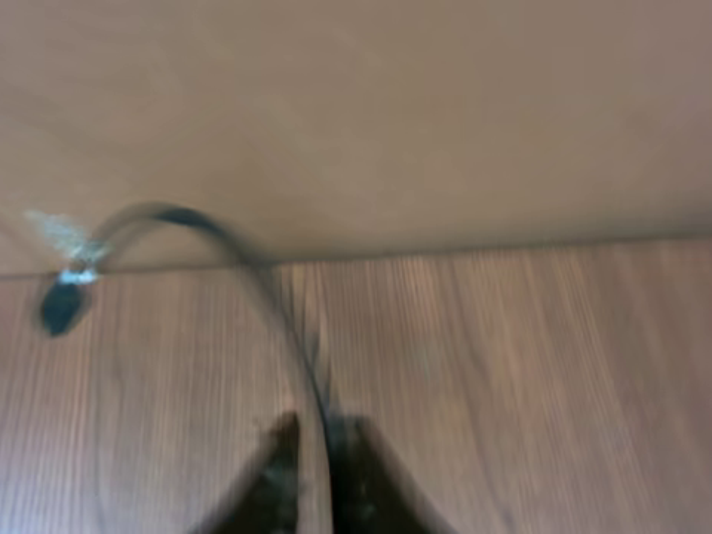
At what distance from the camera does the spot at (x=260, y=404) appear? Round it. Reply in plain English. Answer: 37 cm, roughly.
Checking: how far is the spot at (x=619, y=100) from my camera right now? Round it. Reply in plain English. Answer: 27 cm from the camera.
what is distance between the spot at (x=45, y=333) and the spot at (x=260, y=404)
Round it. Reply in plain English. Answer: ~19 cm
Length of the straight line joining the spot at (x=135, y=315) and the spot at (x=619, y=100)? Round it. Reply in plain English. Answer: Somewhere around 38 cm.
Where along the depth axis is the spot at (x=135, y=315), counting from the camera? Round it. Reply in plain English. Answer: Roughly 39 cm from the viewpoint.
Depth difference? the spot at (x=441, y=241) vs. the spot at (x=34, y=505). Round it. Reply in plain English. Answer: Approximately 10 cm.
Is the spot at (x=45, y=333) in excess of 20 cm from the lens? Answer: Yes
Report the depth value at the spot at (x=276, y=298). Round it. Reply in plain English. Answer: It's about 41 cm away.
